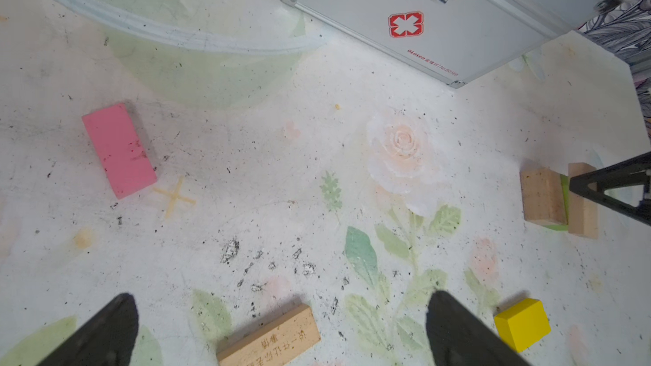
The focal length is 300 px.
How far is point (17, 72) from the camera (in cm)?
21.8
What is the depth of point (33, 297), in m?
0.19
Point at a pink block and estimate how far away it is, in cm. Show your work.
Position in the image: (122, 153)
Edges: (102, 109), (138, 190)
Size in pixels = √((138 - 102)² + (190 - 109)²) = 89 px
True size ≈ 6.2 cm
Depth = focal length · true size / size in pixels = 300 · 6.2 / 89 = 20.9 cm
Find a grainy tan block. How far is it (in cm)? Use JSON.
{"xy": [255, 356], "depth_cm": 21.3}
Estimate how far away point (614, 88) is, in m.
0.56
